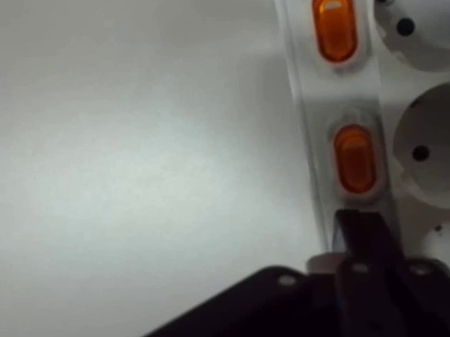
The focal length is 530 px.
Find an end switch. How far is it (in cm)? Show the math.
Location: (335, 24)
Endpoints: (314, 27), (356, 21)
Size in pixels = sqrt((356 - 314)^2 + (27 - 21)^2) = 42 px
Real size: about 1.2 cm
Depth = focal length * real size / size in pixels = 530 * 1.2 / 42 = 15.1 cm
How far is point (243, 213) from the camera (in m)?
0.220
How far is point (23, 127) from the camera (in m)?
0.214
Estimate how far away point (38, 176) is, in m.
0.221
